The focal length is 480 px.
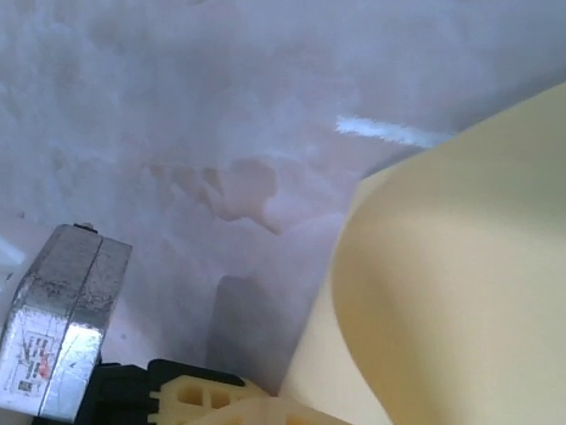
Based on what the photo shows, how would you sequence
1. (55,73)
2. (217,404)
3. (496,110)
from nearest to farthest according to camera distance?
1. (496,110)
2. (217,404)
3. (55,73)

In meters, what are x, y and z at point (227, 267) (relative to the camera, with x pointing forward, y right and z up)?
(0.199, -0.024, -0.023)

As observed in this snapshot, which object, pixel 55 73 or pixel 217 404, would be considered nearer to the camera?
pixel 217 404

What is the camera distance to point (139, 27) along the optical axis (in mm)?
214

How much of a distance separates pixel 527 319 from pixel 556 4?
3.10 inches

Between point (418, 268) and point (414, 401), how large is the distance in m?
0.04

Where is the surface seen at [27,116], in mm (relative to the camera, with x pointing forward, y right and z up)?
(293, -159, 60)

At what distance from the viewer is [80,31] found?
24.3 centimetres

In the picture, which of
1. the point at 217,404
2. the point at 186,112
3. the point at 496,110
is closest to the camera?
the point at 496,110

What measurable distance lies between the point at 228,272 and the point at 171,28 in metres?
0.10

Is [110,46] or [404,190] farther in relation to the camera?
[110,46]

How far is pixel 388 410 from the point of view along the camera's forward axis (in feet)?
0.51

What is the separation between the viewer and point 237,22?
0.18 m

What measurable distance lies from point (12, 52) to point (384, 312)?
0.907 ft

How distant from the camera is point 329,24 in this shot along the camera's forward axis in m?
0.16

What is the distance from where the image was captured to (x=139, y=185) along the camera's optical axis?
23.0 centimetres

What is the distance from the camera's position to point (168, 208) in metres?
0.22

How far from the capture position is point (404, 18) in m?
0.14

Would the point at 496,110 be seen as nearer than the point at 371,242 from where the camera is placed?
Yes

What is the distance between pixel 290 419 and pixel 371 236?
0.270 ft

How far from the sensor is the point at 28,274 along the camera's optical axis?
0.12 m

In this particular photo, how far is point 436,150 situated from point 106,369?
13.9 cm

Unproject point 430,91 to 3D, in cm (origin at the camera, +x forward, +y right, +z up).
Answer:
(13.9, 4.1, 3.4)
